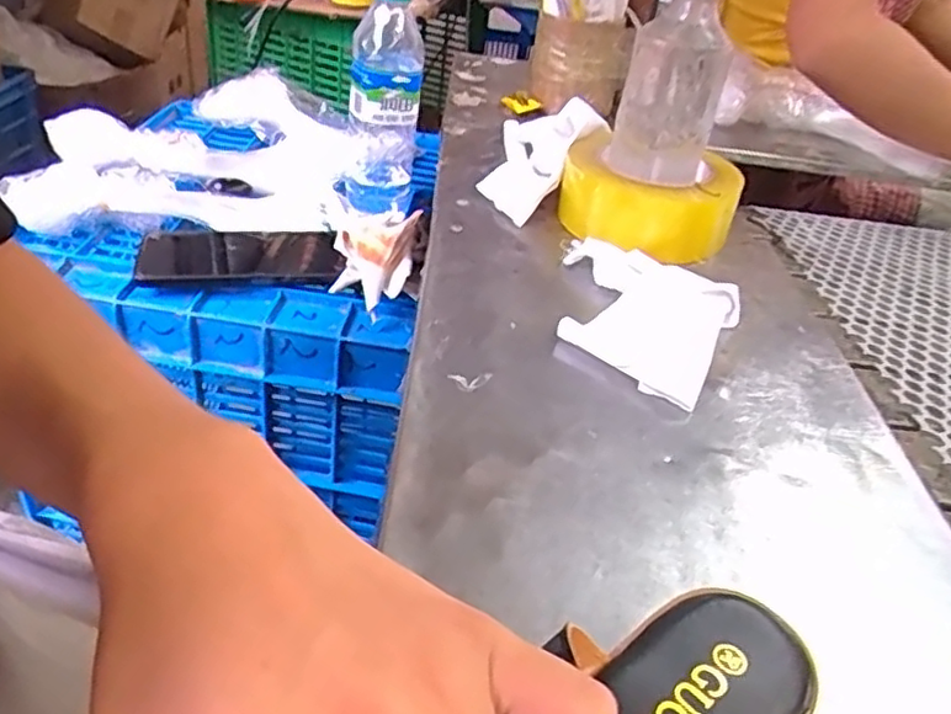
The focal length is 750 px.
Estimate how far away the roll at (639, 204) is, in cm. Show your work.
Endpoints: (561, 177), (734, 216)
Physical size: about 12.8 cm
Size in pixels = sqrt((734 - 561)^2 + (216 - 177)^2) = 177 px
Distance from the camera = focal length * physical size / size in pixels = 750 * 12.8 / 177 = 54.2 cm
